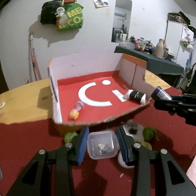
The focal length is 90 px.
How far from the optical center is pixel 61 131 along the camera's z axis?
163mm

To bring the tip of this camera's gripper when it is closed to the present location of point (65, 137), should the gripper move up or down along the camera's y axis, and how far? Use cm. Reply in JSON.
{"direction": "down", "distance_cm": 2.6}

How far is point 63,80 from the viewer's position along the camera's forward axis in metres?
0.312

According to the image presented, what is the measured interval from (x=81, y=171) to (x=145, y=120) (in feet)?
0.630

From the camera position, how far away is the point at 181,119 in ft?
0.689

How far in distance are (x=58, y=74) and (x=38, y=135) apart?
20.6cm

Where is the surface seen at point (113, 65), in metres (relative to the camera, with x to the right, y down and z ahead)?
(0.061, -0.135, 0.360)

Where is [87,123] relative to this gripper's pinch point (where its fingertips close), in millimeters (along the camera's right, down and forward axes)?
(-24, -1, 26)

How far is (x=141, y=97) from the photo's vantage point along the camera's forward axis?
242mm

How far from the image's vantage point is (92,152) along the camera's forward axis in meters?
0.093

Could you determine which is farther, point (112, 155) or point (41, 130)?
point (41, 130)

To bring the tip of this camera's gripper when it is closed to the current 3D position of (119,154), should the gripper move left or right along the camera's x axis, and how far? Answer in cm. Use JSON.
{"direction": "right", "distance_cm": 3.2}

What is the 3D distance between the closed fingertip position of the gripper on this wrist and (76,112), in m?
0.093

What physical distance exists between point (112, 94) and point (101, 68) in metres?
0.126

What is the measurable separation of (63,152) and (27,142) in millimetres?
165

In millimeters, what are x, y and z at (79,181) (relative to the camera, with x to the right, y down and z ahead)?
(-33, 137, 105)

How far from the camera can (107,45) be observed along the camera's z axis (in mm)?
1242

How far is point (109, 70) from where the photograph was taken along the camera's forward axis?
369 millimetres

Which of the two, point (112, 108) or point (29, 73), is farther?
point (29, 73)

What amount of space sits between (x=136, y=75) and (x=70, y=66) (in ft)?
0.774

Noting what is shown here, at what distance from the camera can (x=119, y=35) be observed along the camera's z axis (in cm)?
121.6

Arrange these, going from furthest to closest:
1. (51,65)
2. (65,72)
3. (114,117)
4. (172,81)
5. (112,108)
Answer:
(172,81) → (65,72) → (51,65) → (112,108) → (114,117)

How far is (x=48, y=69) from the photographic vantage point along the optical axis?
0.174 metres

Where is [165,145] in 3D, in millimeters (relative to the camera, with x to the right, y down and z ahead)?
(158, 107, 152)

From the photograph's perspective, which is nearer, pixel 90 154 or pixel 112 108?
pixel 90 154

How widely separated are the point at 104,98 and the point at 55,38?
1182 mm

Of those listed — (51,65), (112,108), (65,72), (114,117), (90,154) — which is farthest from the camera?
(65,72)
